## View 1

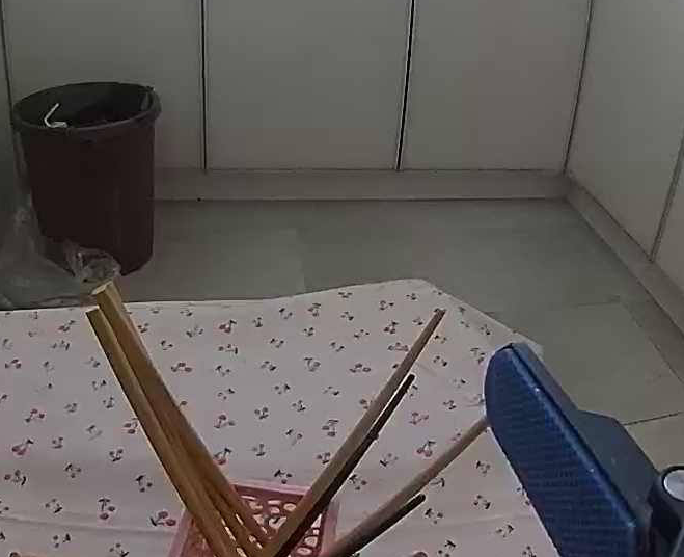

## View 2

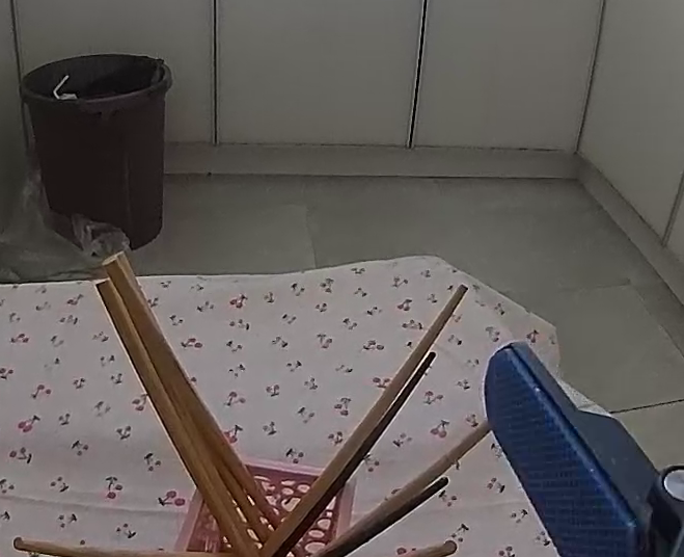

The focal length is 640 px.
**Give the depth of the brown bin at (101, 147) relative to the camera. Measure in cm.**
93.2 centimetres.

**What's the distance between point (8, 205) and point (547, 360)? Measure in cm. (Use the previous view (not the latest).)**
102.6 centimetres.

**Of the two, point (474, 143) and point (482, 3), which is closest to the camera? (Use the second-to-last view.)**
Point (482, 3).

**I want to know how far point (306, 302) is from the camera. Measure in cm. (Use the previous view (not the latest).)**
62.5 centimetres.

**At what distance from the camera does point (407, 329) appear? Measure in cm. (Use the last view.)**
56.4 centimetres.

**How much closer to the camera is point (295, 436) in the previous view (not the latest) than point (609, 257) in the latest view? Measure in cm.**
71.7 centimetres.

